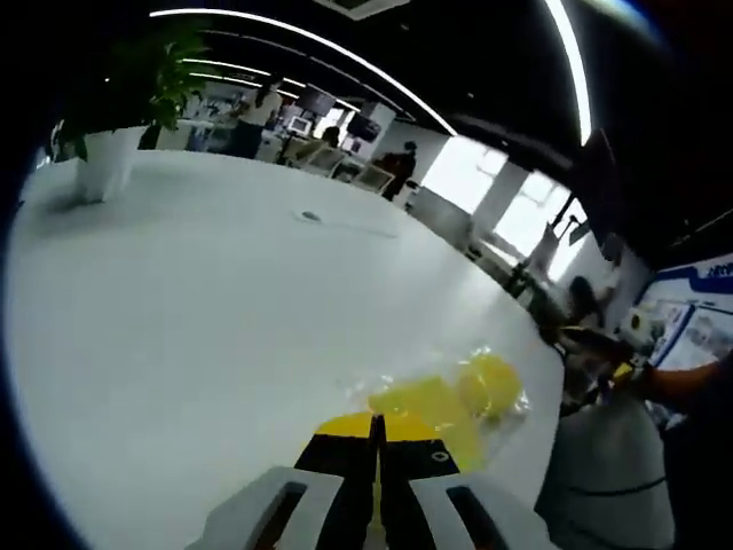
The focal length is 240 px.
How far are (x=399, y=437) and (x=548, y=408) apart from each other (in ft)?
1.254

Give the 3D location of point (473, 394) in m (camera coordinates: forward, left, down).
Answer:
(0.225, -0.098, 0.099)

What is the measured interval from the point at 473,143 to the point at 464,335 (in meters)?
5.755

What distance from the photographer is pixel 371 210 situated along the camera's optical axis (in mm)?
802

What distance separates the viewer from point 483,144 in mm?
4253

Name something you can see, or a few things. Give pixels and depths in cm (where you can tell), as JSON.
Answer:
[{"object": "squarish block", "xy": [418, 407]}, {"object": "round block", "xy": [490, 382], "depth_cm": 22.6}, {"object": "plant", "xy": [109, 115]}]

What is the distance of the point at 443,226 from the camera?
5.150 ft

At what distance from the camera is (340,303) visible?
286mm

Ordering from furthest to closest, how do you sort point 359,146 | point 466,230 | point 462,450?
point 359,146, point 466,230, point 462,450

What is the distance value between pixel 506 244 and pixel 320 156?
377.4 cm

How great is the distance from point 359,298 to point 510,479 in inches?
11.19

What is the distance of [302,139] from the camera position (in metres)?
2.420

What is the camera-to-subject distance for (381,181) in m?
2.822

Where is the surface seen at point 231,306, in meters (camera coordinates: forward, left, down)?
(0.197, 0.137, 0.007)

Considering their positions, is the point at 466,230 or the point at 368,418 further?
the point at 466,230

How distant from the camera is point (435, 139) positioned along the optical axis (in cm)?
491.2

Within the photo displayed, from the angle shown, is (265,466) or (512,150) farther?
(512,150)

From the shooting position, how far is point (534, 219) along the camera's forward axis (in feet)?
12.659
